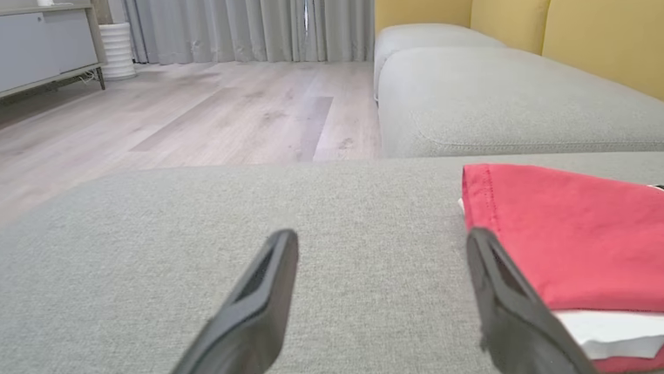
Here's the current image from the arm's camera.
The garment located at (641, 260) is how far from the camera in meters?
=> Roughly 0.218 m.
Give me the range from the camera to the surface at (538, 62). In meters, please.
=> Depth: 1.134 m.
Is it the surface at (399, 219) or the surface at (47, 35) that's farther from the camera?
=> The surface at (47, 35).
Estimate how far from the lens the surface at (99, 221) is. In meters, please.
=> Depth: 0.378 m.
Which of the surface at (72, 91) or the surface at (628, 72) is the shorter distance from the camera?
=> Should be the surface at (628, 72).
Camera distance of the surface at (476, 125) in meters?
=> Close to 0.670 m.
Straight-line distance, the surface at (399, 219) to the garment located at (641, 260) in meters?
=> ~0.165 m
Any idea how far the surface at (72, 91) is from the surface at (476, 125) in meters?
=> That's roughly 2.890 m.
